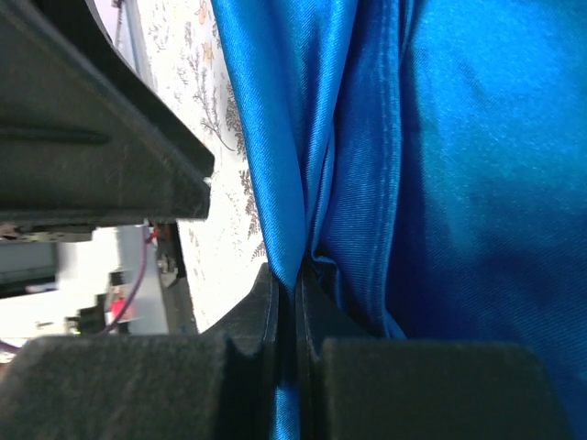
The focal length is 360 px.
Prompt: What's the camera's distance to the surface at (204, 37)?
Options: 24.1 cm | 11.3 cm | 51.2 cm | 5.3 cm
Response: 24.1 cm

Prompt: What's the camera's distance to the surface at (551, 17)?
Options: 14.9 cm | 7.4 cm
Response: 7.4 cm

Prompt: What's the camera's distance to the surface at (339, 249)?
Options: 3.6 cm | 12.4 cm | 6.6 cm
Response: 12.4 cm

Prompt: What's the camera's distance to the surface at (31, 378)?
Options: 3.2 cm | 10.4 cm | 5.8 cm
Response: 3.2 cm

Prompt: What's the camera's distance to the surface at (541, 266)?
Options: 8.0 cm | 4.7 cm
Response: 8.0 cm

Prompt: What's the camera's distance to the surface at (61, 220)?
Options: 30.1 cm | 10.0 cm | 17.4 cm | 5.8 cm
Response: 10.0 cm

